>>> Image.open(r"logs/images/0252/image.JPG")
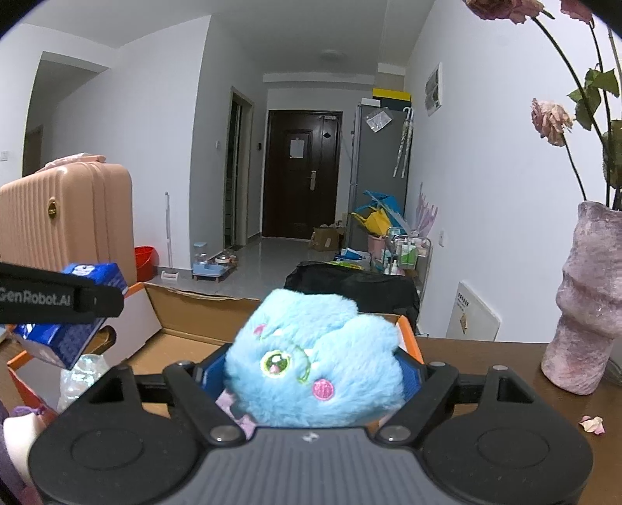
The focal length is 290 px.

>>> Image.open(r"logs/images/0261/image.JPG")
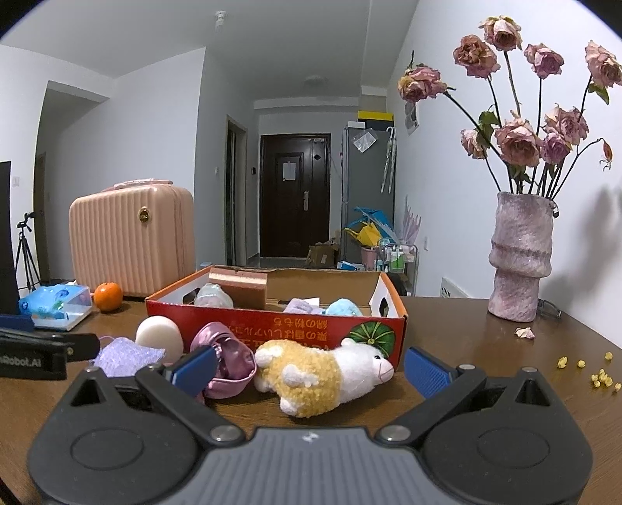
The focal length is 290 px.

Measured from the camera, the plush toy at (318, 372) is 0.23 m away.
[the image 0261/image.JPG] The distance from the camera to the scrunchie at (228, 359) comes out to 0.26 m.
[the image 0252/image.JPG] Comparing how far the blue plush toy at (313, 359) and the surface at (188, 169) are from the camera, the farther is the surface at (188, 169).
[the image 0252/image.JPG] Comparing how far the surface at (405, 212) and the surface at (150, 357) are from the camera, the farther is the surface at (405, 212).
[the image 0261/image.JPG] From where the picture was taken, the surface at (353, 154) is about 2.82 m away.
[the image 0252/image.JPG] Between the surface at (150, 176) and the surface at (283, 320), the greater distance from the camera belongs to the surface at (150, 176).
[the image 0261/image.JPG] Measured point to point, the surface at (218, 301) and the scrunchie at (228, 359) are 0.17 m apart.
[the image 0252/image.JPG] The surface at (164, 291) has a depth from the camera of 0.34 m.
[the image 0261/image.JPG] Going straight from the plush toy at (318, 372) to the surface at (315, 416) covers 0.05 m.
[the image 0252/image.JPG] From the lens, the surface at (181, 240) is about 2.57 m away.
